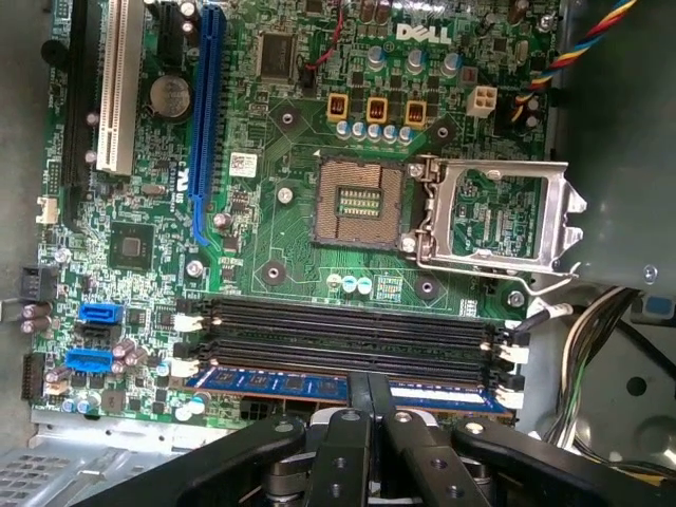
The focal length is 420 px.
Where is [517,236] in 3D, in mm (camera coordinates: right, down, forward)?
(87, -11, 203)

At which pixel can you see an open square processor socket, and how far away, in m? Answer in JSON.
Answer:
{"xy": [359, 202], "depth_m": 0.202}

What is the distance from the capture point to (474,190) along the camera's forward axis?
0.203m

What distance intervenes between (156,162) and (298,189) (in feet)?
0.232

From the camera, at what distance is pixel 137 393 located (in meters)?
0.209

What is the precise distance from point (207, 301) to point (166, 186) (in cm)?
6.2

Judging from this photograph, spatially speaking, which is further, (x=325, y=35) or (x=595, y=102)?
(x=325, y=35)

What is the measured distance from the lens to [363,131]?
19.6 centimetres

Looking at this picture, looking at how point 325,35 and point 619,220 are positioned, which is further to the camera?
point 325,35

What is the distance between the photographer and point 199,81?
7.62 inches

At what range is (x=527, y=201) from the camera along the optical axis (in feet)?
0.663

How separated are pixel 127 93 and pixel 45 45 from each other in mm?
46

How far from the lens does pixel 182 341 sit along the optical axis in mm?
192

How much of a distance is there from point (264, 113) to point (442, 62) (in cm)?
8.9

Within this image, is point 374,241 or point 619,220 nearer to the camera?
point 619,220

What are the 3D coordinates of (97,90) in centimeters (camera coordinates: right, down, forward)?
(-11.7, -8.1, 20.0)

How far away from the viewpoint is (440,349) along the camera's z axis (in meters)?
0.201

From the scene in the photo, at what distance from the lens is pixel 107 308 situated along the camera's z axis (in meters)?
0.201

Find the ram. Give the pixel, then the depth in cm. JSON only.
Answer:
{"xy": [325, 387], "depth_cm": 18.6}

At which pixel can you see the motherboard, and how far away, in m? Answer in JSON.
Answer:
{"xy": [276, 243], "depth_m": 0.205}
